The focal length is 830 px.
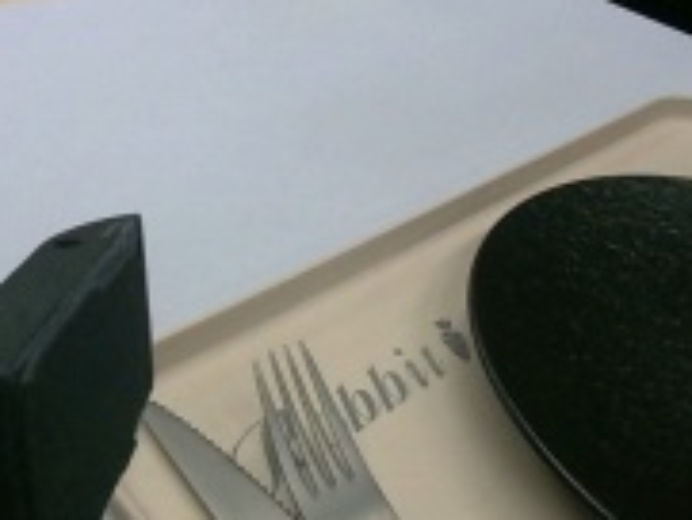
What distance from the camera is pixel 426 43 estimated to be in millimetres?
500

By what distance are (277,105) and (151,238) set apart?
4.94 inches

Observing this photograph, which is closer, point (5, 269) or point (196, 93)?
point (5, 269)

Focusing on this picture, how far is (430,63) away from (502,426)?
27.4 centimetres

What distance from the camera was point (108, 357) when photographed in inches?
3.30

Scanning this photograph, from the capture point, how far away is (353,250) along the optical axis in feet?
1.002

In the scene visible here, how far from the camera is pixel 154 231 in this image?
0.318 metres

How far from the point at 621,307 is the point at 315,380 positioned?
11.5cm

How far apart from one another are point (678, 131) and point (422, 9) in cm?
19.1

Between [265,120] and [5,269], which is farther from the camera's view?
[265,120]

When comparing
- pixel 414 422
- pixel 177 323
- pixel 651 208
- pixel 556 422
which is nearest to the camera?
pixel 556 422

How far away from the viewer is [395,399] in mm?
262

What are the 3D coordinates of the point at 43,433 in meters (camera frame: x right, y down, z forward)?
(-0.025, 0.014, 0.070)

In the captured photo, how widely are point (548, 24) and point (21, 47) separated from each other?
1.101 ft

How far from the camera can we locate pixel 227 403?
0.828ft

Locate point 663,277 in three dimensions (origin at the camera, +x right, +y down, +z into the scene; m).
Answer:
(0.120, 0.006, 0.312)

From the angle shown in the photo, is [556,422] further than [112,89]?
No

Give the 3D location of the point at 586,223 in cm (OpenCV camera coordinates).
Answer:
(9.4, -1.4, 32.2)

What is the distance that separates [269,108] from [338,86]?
1.92 inches

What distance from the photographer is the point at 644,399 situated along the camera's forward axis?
261 mm

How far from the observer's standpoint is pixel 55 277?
3.24 inches

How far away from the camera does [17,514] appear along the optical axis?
0.069m

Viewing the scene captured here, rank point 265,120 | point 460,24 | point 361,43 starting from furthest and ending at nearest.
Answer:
1. point 460,24
2. point 361,43
3. point 265,120
